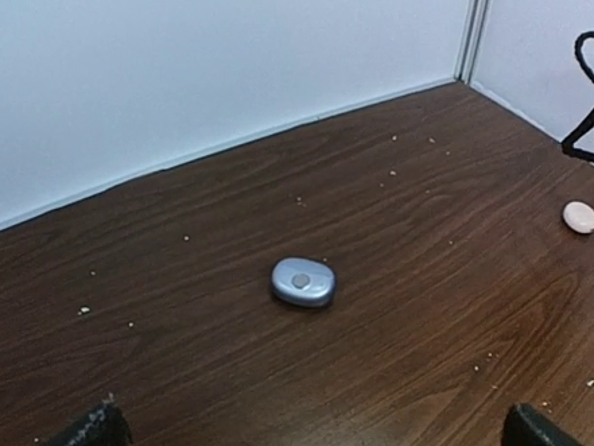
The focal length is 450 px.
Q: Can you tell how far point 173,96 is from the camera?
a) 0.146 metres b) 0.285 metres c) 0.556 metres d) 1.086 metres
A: c)
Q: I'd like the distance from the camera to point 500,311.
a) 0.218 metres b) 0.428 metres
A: b)
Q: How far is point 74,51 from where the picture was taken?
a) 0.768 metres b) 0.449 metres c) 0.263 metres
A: b)
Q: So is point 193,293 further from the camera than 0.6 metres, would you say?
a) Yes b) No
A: b)
